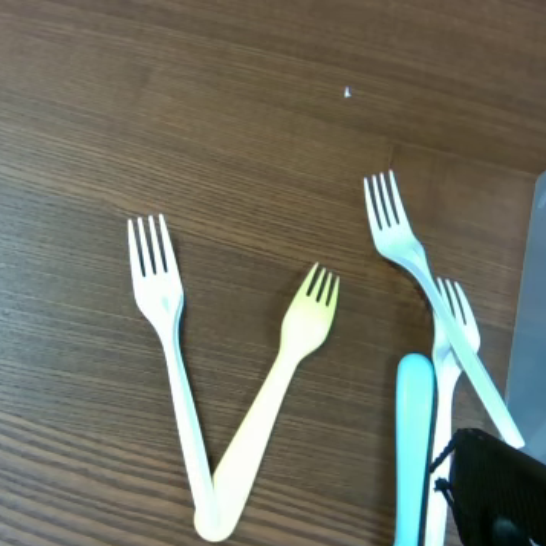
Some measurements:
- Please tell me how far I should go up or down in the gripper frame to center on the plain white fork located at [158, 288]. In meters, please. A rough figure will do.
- Down by 0.05m.
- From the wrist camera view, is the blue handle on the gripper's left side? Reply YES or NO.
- NO.
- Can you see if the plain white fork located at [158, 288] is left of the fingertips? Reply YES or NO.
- YES.
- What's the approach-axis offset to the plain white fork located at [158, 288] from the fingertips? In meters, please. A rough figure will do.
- 0.17m.
